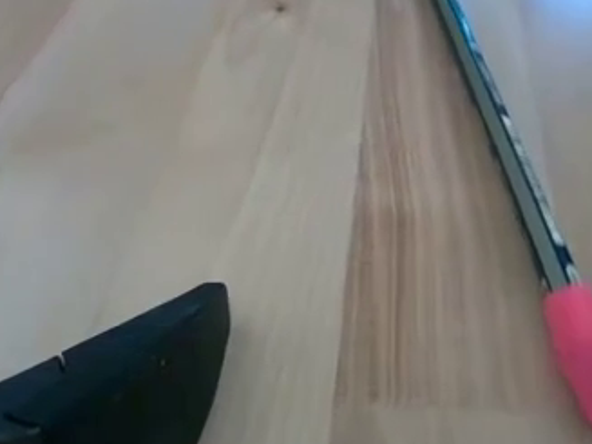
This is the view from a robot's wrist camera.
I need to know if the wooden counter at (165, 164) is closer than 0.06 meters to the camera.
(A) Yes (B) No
B

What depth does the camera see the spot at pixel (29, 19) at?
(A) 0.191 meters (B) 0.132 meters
A

